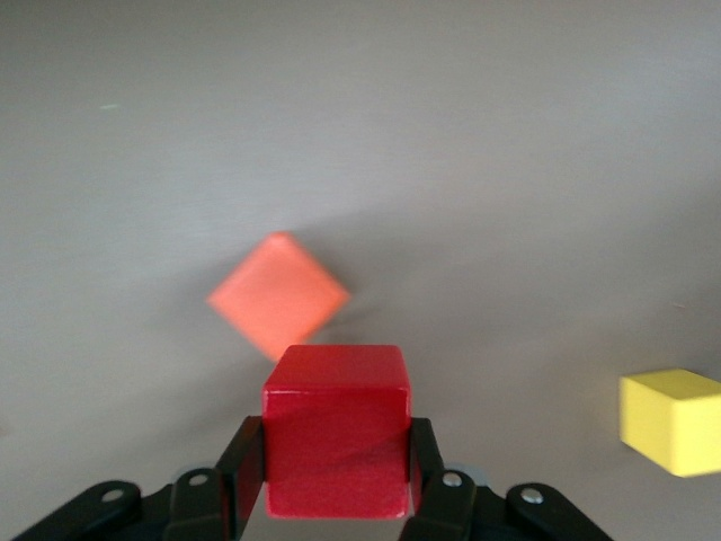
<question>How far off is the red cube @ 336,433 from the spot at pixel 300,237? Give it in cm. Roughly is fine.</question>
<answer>Around 15 centimeters, point to point.</answer>
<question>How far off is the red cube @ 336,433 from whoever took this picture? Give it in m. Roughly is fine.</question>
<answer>About 0.15 meters.</answer>
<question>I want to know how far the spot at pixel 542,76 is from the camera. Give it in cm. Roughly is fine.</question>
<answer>Roughly 28 centimeters from the viewpoint.</answer>
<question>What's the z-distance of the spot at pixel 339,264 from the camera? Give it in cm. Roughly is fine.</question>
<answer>Estimated at 27 centimeters.</answer>
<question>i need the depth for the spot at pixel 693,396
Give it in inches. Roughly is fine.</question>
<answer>11 inches or so.</answer>
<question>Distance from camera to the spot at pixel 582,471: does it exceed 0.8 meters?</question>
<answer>No.</answer>
